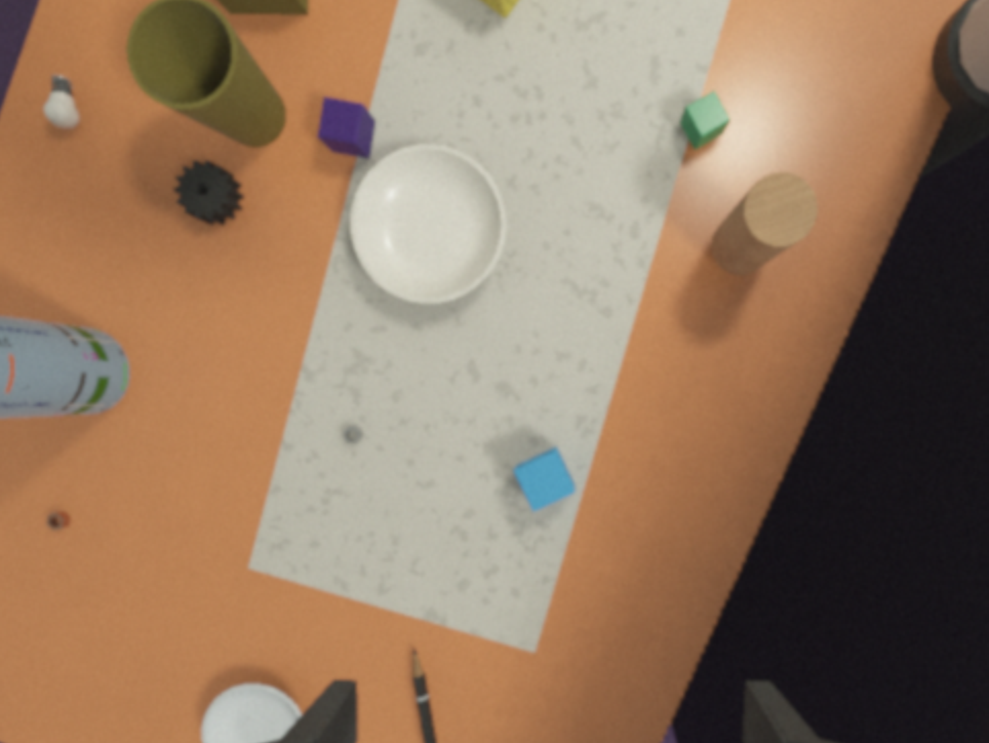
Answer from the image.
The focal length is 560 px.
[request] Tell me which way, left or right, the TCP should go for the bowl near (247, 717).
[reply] Left.
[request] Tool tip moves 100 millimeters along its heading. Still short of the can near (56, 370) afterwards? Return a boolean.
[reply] True
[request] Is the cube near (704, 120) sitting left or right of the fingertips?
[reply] Right.
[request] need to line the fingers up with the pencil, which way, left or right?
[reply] Left.
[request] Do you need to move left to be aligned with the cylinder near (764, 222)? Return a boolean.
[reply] False
